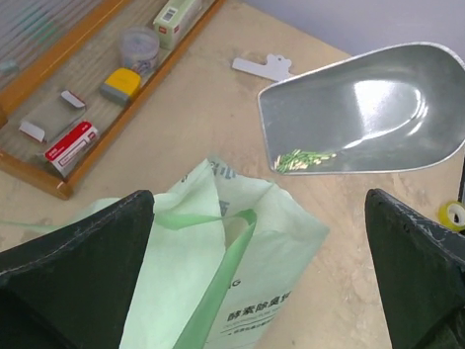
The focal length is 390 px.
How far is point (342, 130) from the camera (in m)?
0.26
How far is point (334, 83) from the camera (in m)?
0.25
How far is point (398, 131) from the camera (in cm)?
26.1
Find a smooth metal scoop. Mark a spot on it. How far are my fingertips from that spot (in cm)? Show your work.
Where the fingertips would meet: at (258, 198), depth ≈ 14.8 cm
Smooth metal scoop: at (394, 108), depth ≈ 25.9 cm
Ahead = object depth − fingertip depth = 25.9 − 14.8 = 11.1 cm
Right of the fingertips ≈ 8.6 cm
Down from the fingertips ≈ -4.2 cm
Total distance = √(ahead² + right² + down²) = √(11.1² + 8.6² + (-4.2)²) = 14.7 cm
